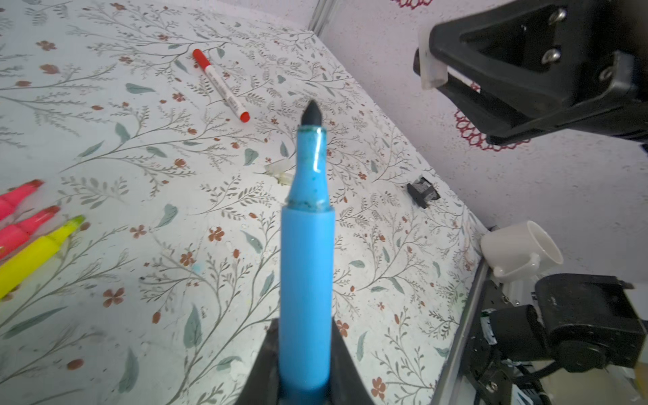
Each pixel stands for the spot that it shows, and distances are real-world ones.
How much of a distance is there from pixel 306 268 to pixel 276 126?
35.3 centimetres

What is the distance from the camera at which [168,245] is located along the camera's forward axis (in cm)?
21.9

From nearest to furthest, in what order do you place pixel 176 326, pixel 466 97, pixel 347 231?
pixel 466 97
pixel 176 326
pixel 347 231

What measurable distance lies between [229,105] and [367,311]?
33.4 cm

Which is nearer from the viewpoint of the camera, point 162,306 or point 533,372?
point 162,306

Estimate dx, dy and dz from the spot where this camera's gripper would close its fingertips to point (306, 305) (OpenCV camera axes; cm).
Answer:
(0.1, -2.5, -3.5)

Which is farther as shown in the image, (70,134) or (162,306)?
(70,134)

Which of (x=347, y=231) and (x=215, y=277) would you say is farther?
(x=347, y=231)

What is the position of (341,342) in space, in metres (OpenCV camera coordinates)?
(0.012, 0.045, 0.076)

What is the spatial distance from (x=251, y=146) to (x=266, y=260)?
0.162 metres

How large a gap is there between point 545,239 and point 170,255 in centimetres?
61.9

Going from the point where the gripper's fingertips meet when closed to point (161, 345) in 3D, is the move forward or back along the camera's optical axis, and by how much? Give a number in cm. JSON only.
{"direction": "forward", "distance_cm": 8.6}

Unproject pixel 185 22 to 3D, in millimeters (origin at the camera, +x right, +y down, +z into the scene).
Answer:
(-219, -306, 417)

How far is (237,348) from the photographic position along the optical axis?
20.2 cm

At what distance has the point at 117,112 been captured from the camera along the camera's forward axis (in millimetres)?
265

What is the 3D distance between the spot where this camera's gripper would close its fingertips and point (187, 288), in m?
0.157

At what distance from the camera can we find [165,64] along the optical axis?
1.114 feet

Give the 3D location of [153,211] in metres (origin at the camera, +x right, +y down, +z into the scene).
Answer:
(-0.151, 0.010, 0.228)

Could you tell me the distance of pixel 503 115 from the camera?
154 mm

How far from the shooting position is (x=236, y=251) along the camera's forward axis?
24.4cm

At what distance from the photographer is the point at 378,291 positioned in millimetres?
302

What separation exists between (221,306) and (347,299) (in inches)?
5.69

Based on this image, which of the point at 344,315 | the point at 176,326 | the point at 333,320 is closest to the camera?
the point at 333,320

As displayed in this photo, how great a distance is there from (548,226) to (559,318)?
0.344 metres

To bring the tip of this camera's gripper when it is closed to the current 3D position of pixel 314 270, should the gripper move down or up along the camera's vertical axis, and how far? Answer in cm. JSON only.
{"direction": "up", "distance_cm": 3.4}

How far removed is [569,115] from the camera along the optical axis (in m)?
0.132

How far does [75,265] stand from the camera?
0.181 metres
